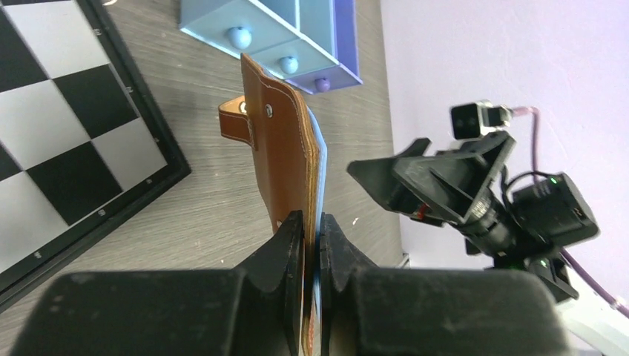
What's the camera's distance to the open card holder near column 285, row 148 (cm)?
approx. 14.2 centimetres

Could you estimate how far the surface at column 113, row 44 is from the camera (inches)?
approx. 7.7 inches

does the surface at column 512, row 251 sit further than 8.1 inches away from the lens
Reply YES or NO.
YES

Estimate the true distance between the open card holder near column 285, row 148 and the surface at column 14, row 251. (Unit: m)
approx. 0.137 metres

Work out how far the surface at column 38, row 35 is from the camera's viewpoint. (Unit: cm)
approx. 16.3 centimetres

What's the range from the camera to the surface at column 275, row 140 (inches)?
approx. 5.9 inches

